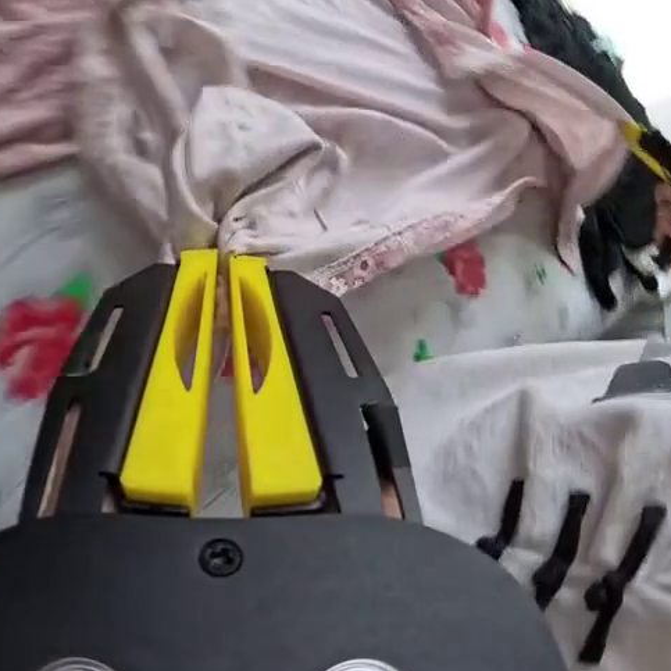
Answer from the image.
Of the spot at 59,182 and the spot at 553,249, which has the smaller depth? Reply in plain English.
Should be the spot at 59,182.
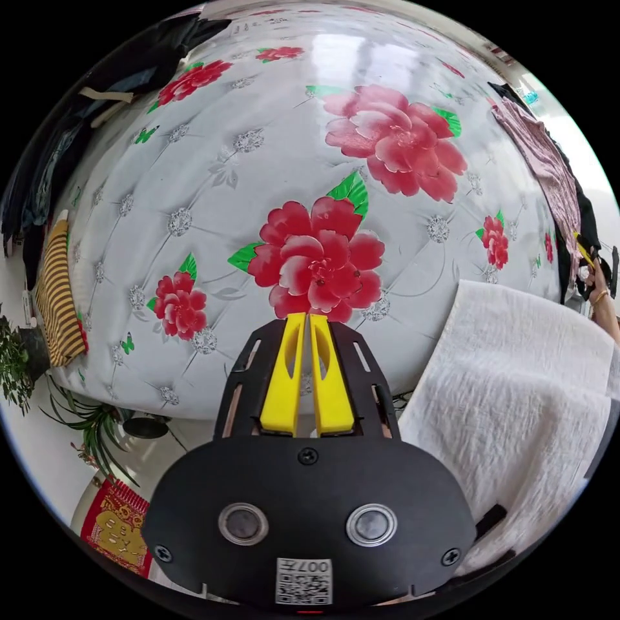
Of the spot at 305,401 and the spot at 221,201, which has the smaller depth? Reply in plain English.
Should be the spot at 221,201.
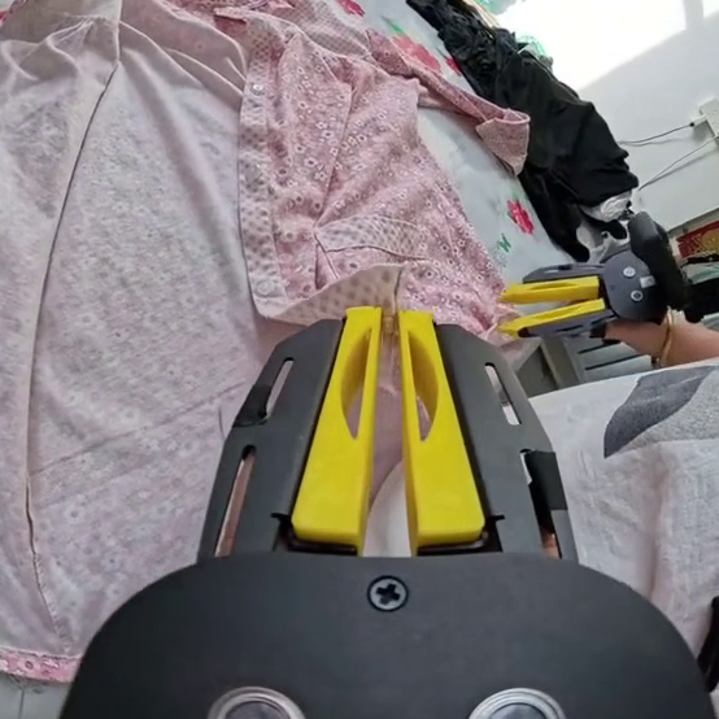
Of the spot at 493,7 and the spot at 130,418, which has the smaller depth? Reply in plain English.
Should be the spot at 130,418.
